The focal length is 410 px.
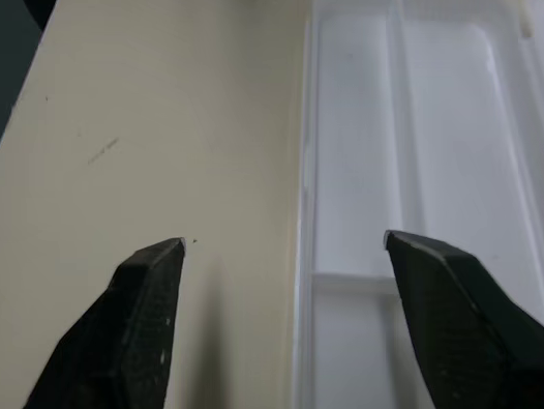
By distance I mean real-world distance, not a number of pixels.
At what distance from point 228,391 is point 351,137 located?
3.97 inches

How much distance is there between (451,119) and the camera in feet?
0.55

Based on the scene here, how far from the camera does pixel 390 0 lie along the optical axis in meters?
0.20

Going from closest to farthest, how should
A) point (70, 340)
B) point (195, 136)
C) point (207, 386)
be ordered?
point (70, 340), point (207, 386), point (195, 136)

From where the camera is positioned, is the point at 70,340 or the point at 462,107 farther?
the point at 462,107

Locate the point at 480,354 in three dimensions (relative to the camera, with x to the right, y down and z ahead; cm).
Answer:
(3.3, 2.4, 6.6)

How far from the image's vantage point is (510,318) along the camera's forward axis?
0.219 ft

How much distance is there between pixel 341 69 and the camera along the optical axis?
17.5 cm

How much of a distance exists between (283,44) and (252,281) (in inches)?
4.25

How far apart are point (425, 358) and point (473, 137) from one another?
109mm

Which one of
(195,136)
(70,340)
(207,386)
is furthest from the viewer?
(195,136)

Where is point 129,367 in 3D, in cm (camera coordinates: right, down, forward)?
(-2.2, 2.5, 6.2)

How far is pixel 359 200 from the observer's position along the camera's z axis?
5.88 inches

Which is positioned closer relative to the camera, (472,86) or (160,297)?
(160,297)

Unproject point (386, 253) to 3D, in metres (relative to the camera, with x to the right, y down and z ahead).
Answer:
(0.039, 0.017, 0.142)

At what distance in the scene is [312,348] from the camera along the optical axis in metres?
0.13

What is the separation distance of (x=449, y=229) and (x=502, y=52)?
92 millimetres

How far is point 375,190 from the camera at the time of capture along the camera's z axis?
5.97 inches

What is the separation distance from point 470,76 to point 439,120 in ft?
0.10

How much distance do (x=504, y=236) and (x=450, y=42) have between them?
91 mm

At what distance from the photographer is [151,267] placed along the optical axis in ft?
0.25

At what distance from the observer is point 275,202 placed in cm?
15.1

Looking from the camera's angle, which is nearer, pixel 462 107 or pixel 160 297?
pixel 160 297
